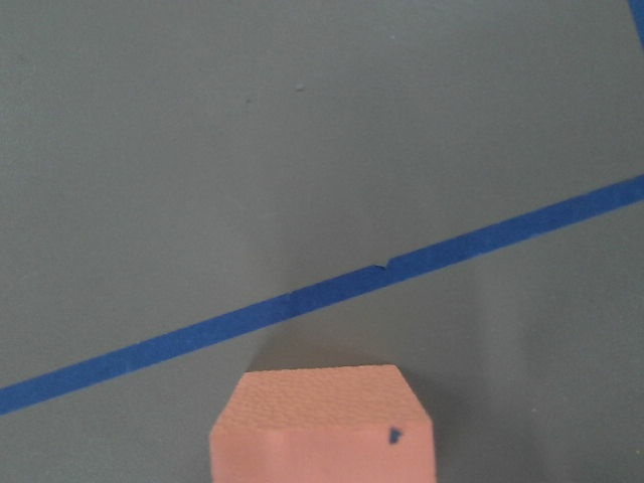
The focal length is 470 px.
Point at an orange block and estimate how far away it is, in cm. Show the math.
Pixel: (334, 425)
Edges: (215, 424), (431, 424)
Apparent size = 431 - 215 = 216 px
Real size ≈ 6.0 cm
Depth = focal length · real size / apparent size = 470 · 6.0 / 216 = 13.1 cm
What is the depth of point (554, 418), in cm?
18.6
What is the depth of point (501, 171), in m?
0.186
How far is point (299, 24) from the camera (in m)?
0.185
